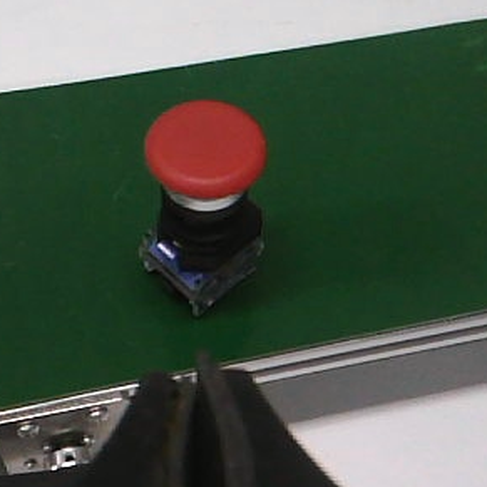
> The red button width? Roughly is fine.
4 centimeters
